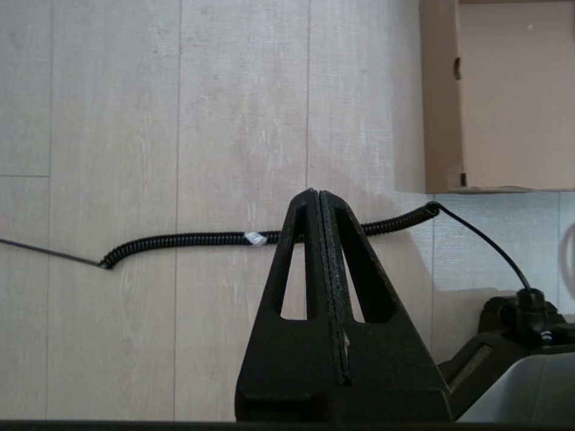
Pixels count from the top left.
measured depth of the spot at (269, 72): 63.4 centimeters
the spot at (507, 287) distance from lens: 63.7 centimeters
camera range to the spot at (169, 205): 62.3 centimeters
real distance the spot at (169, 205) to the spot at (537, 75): 63.5 centimeters
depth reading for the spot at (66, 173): 61.7 centimeters
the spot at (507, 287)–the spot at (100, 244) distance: 66.3 centimeters
